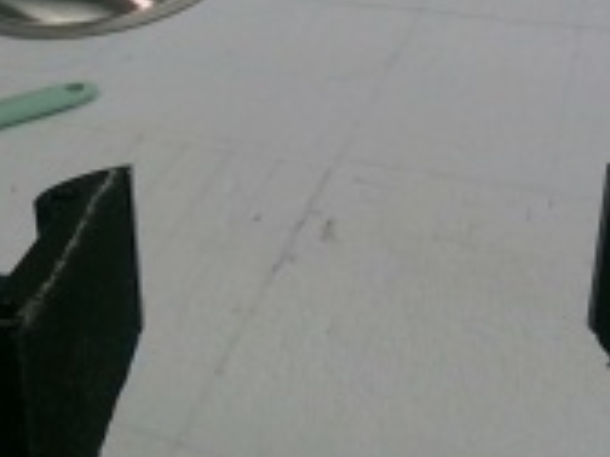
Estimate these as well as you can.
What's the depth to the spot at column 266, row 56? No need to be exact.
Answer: Approx. 0.35 meters.
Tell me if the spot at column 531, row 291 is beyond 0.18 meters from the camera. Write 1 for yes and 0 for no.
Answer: 1
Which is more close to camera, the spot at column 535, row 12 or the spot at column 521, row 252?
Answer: The spot at column 521, row 252.
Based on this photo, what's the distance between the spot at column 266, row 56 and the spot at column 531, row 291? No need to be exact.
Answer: Approx. 0.17 meters.
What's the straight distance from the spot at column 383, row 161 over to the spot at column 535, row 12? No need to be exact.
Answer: Approx. 0.14 meters.
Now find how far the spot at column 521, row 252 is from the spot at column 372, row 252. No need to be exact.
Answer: Approx. 0.05 meters.
